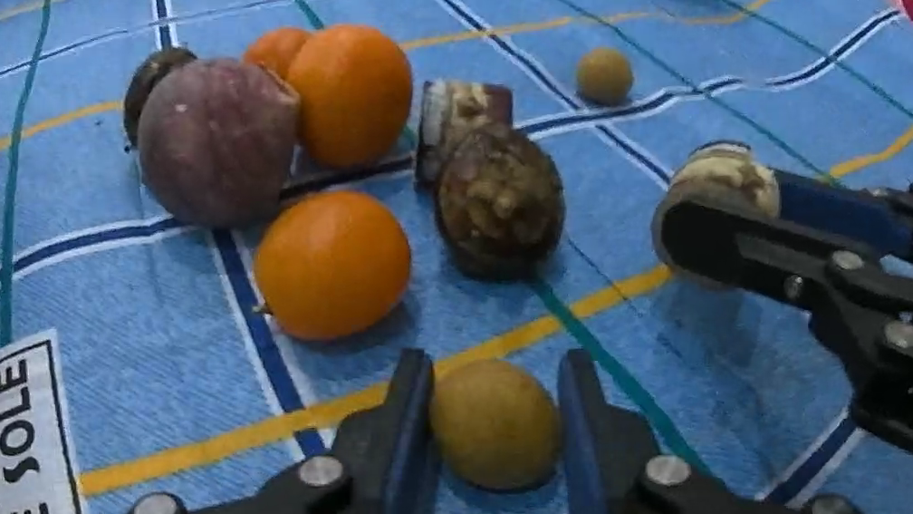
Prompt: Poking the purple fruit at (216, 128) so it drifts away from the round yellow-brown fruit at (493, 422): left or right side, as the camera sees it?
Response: right

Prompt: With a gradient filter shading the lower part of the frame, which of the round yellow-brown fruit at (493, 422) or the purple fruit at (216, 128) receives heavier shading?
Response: the round yellow-brown fruit

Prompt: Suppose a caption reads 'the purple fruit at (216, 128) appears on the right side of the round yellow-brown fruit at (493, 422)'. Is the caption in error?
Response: yes

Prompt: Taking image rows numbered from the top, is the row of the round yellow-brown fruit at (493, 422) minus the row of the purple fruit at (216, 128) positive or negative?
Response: positive

